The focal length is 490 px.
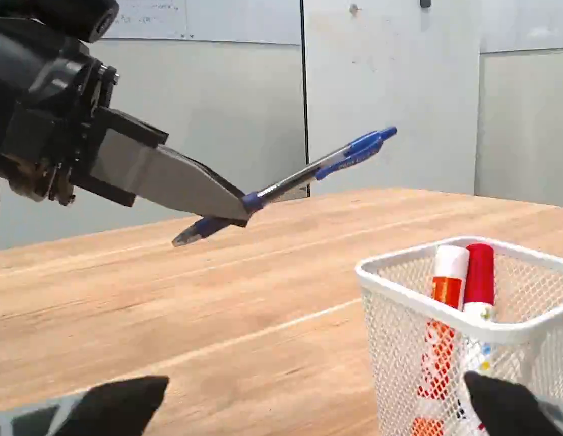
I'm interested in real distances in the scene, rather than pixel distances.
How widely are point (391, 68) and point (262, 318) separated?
7.063 ft

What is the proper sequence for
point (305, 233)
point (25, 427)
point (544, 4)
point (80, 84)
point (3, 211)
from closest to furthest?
point (25, 427) → point (80, 84) → point (305, 233) → point (3, 211) → point (544, 4)

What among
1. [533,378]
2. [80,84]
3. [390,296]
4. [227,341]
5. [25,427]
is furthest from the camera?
[227,341]

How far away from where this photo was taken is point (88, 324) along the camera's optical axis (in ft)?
1.49

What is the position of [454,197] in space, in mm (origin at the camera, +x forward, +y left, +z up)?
(980, -353, 47)

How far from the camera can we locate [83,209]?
1.97 metres

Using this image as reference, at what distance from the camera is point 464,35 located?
8.519 feet

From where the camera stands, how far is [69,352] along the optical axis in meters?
0.40

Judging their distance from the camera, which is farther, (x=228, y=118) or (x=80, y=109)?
(x=228, y=118)

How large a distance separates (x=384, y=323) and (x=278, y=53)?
225.1cm

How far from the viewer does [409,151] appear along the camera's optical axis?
8.274 ft

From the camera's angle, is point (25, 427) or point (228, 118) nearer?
point (25, 427)

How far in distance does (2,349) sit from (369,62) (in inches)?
84.77

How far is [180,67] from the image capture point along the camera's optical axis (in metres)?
2.08

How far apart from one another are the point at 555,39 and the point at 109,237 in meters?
2.58

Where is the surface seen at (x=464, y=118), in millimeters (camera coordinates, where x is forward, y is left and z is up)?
(2716, -1028, 580)

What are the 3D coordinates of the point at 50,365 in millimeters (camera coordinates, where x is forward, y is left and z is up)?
(378, 184, -115)

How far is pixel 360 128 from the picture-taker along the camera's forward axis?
2.32 meters

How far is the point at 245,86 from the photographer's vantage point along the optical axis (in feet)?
7.41

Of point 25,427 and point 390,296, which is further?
point 390,296

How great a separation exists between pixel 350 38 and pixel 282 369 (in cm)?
208.7

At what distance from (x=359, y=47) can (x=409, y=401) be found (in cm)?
221.7

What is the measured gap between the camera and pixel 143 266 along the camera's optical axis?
0.62 m
